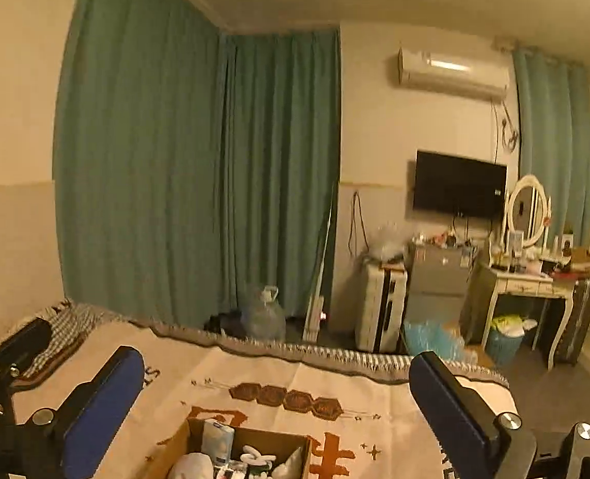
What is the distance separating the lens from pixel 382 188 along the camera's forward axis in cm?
224.8

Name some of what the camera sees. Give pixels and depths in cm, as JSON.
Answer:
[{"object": "white sock", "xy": [190, 476], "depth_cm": 34.7}, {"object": "small fridge", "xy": [438, 283], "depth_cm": 189.7}, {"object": "blue-and-white tissue pack", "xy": [218, 438], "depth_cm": 42.8}, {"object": "wall TV", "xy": [459, 190], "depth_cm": 206.6}, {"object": "knotted white cloth", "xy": [286, 472], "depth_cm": 40.9}, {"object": "cream blanket", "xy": [382, 406], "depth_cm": 63.8}]

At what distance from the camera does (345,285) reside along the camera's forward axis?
239.4 cm

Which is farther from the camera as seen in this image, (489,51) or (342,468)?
(489,51)

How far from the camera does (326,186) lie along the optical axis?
238.4 cm

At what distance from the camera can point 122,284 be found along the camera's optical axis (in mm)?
1408

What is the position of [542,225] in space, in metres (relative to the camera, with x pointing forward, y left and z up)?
(1.910, -1.909, 0.138)

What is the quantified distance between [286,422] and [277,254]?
6.423ft

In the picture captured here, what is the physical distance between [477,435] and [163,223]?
1.887m

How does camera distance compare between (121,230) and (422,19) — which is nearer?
(121,230)

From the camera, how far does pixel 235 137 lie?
2.416 m

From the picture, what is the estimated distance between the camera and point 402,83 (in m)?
2.088

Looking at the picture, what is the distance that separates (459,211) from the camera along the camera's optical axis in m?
2.098

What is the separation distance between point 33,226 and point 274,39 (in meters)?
2.280

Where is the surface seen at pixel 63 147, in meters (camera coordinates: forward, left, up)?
(0.963, 0.888, 0.376)

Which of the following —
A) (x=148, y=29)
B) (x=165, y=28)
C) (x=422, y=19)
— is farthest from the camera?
(x=422, y=19)

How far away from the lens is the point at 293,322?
2.472m

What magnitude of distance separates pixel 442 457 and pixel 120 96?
1.749 meters
